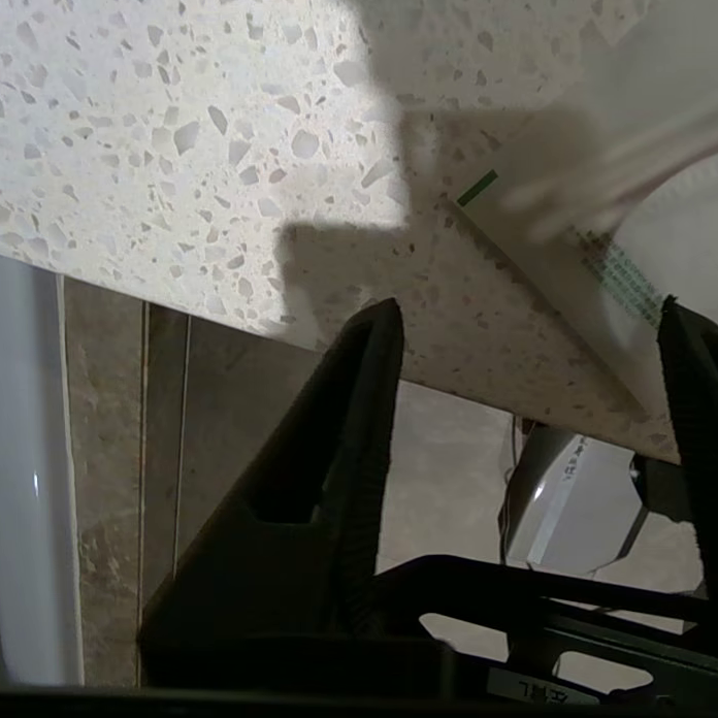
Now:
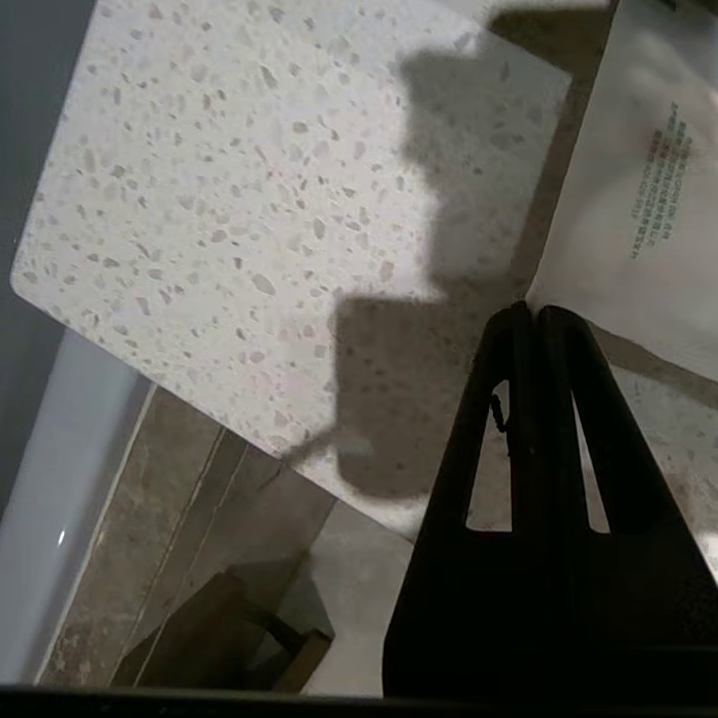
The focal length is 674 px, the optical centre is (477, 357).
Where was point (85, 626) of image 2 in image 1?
[96, 529]
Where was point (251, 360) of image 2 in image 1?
out of view
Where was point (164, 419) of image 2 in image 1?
[85, 312]
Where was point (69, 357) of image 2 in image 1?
out of view
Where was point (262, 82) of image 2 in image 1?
out of view
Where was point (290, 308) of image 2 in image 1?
out of view
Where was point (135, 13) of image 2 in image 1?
out of view
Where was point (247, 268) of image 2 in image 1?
out of view
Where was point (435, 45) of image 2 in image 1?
out of view
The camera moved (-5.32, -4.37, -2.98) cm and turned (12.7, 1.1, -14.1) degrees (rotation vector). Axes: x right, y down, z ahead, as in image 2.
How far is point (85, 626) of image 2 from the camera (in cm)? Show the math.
In image 1: (96, 529)
Lens distortion: small
With the camera's turn undone = (96, 529) rotated by (-12.7, -1.1, 14.1) degrees = (-1, 590)
Parallax in x = -1 - 85 = -86 px
Pixels from centre = -1 - 477 = -478 px
Depth = (focal length * move right - pixels from centre * move ahead) / parallax = (674 * (-5.32) - (-478) * (-2.98)) / (-86) = (-3585.68 - 1424.44) / (-86) = -5010.12 / (-86) = 58.3 cm
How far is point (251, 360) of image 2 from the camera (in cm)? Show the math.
In image 1: out of view, so can't triangulate
Estimated depth ≈ 19.3 cm
